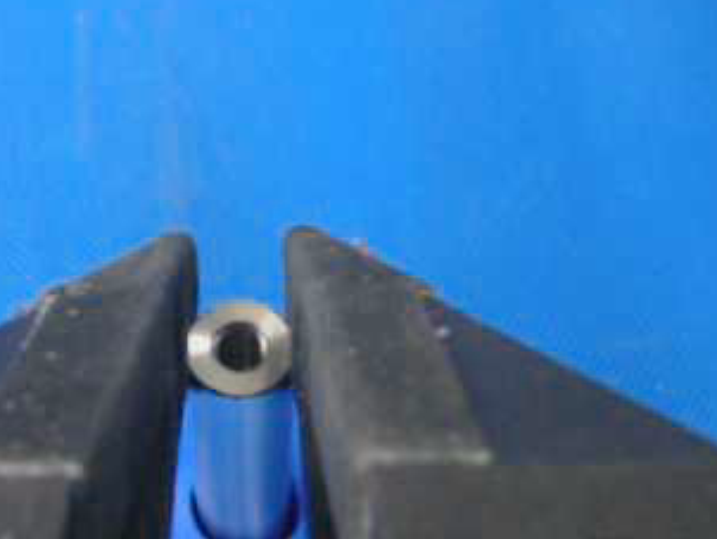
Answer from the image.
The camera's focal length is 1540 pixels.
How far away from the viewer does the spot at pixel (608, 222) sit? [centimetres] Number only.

27.2

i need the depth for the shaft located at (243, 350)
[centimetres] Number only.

15.4

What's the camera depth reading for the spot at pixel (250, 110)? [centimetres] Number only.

27.0

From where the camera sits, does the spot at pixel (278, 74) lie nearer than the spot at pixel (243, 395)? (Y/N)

N.

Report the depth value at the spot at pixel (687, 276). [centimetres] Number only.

27.0

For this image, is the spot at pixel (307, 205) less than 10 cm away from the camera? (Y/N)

N.

